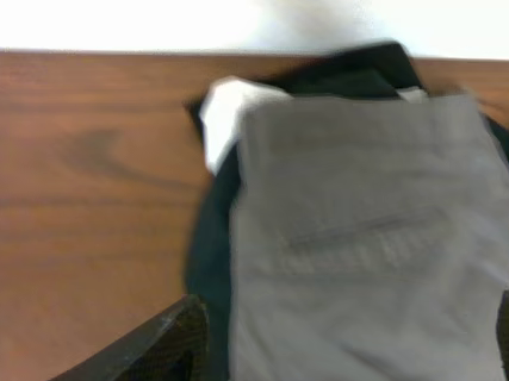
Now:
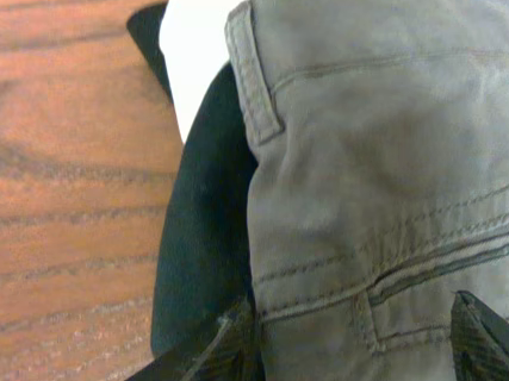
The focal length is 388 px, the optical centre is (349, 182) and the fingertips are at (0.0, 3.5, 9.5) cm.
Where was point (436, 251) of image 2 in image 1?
[323, 237]
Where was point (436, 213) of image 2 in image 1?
[326, 220]
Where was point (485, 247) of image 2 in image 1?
[350, 237]
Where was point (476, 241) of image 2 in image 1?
[345, 234]
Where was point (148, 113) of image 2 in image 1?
[191, 153]
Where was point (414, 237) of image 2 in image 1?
[312, 229]
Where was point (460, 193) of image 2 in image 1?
[340, 211]
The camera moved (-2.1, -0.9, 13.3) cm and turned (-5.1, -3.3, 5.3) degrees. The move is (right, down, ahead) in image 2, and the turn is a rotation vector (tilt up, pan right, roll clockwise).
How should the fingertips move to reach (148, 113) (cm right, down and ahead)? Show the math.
Same point in image 1: (191, 153)
Lens distortion: small
With the camera's turn undone = (191, 153) rotated by (5.1, 3.3, -5.3) degrees = (212, 133)
Disparity in x = 212 - 148 = 64 px
Pixels from centre = 212 - 349 = -137 px
Depth = (focal length · move right - pixels from centre · move ahead) / disparity = (388 · (-2.1) - (-137) · 13.3) / 64 = (-814.8 - (-1822.1)) / 64 = 1007.3 / 64 = 15.7 cm
Right of the camera = (x - centre x) · depth / focal length = (148 - 349) · 15.7 / 388 = -8.1 cm
Down from the camera = (y - centre y) · depth / focal length = (113 - 182) · 15.7 / 388 = -2.8 cm
From the fingertips = (right, down, depth) - fingertips = (-8.1, -2.8, 15.7) - (0.0, 3.5, 9.5) = (-8.1, -6.3, 6.2) cm
Between the fingers? no
